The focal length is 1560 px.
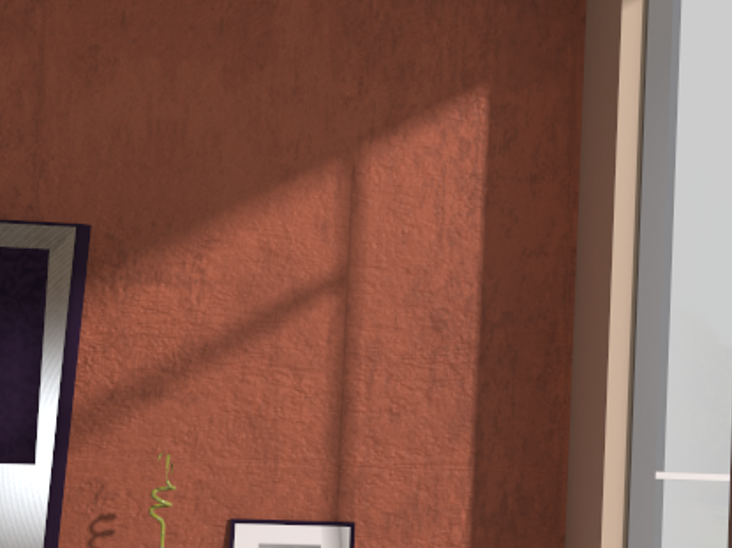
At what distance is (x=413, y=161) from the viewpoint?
19.5ft

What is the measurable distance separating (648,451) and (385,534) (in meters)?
1.10

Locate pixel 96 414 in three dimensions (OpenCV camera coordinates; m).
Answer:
(-0.99, 0.52, 5.79)

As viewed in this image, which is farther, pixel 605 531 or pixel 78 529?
pixel 78 529

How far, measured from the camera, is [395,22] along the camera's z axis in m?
5.95

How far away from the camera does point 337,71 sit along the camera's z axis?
19.4 ft

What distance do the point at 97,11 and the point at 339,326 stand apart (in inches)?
58.0

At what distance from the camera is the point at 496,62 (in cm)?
598

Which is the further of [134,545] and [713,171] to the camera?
[713,171]

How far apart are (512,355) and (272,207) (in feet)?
3.50

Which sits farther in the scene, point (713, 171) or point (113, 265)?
point (713, 171)

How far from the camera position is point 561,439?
593 cm

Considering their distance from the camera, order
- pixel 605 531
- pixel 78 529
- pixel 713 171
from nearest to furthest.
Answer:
pixel 605 531 < pixel 78 529 < pixel 713 171

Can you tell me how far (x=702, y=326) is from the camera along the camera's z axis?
23.1 meters

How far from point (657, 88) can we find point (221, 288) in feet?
5.76

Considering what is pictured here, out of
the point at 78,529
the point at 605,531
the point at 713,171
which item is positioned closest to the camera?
the point at 605,531

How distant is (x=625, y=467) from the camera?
211 inches

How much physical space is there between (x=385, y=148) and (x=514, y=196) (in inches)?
20.7

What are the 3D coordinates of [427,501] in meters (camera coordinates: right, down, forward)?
(0.23, 0.86, 5.88)

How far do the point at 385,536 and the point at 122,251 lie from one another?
4.73 feet

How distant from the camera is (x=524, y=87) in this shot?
599 centimetres

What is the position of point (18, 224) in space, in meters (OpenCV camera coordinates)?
(-1.18, -0.17, 5.42)

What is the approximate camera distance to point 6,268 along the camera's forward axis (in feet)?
17.7
